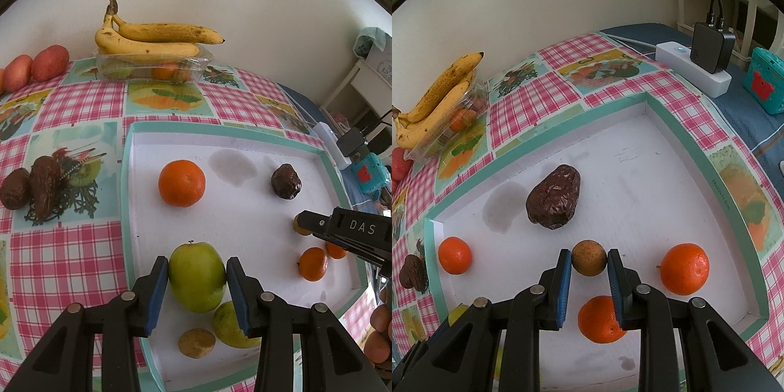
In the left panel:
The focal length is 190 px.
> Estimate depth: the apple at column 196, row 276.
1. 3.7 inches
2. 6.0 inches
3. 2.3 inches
1.
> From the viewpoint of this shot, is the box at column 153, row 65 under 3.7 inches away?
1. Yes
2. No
2.
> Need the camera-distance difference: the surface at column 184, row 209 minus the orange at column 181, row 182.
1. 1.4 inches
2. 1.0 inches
2.
